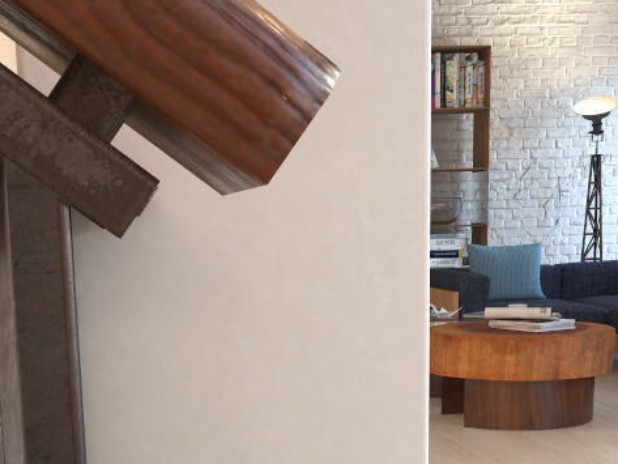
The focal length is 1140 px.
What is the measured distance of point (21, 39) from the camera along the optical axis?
0.36 metres

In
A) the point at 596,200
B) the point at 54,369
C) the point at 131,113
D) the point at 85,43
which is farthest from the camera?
the point at 596,200

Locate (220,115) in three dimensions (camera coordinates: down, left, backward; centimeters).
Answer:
(-3, 2, -29)

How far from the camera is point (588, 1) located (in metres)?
9.33

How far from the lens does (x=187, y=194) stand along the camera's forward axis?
1.28 metres

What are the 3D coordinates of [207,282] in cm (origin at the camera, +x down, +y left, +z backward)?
(6, 11, -129)

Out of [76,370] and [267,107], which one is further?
[76,370]

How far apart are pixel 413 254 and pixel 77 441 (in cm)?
44

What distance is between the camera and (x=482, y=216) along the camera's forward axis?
29.1ft

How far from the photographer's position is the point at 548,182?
929cm

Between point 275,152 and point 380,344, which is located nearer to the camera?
point 275,152

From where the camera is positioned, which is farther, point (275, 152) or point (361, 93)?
point (361, 93)

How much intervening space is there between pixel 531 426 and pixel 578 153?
4.33 meters

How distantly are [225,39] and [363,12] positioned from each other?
1.05 meters

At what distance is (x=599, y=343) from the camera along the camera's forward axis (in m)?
5.41

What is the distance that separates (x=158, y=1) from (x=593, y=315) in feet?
24.3

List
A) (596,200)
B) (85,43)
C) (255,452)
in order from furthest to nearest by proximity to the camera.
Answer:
(596,200) → (255,452) → (85,43)

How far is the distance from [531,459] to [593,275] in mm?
3762

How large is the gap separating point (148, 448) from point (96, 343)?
5.3 inches

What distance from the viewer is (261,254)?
4.25 ft

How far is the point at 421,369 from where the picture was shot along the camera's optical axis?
1330 mm

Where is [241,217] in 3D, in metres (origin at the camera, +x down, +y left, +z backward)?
(-0.01, 0.08, -1.29)

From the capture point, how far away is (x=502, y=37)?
9.20 m
